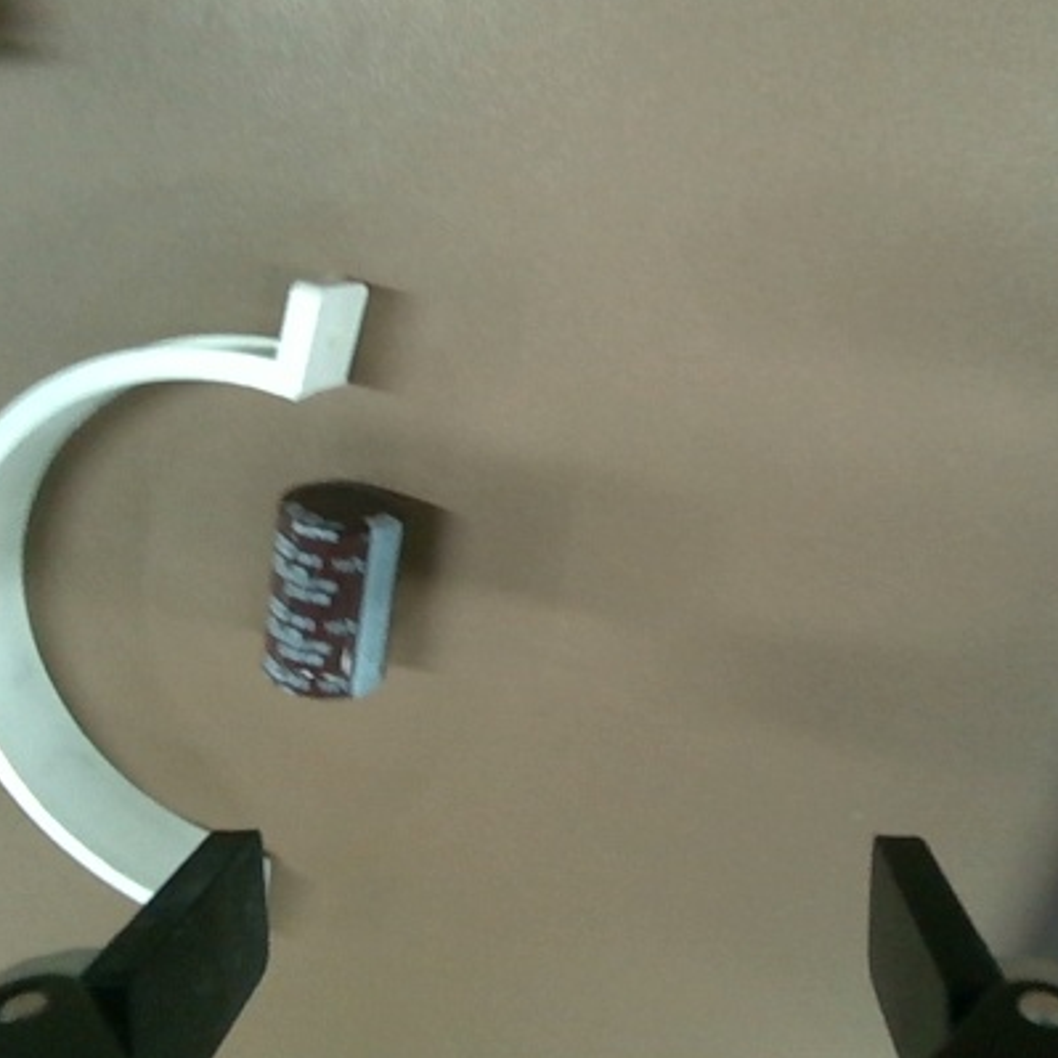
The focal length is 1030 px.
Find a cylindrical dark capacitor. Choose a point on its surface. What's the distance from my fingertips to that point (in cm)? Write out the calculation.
Where the fingertips would meet: pixel (567, 890), depth: about 16.4 cm
Cylindrical dark capacitor: pixel (338, 529), depth: about 23.2 cm
Forward = object depth - fingertip depth = 23.2 - 16.4 = 6.8 cm
Right of the fingertips: about -5.6 cm
Down from the fingertips: about -5.6 cm
Total distance = sqrt(forward^2 + right^2 + down^2) = sqrt(6.8^2 + (-5.6)^2 + (-5.6)^2) = 10.4 cm
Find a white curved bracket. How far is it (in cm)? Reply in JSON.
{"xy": [107, 823], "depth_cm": 28.6}
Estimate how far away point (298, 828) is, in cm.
29.7
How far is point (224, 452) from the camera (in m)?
0.26
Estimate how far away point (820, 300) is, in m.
0.23
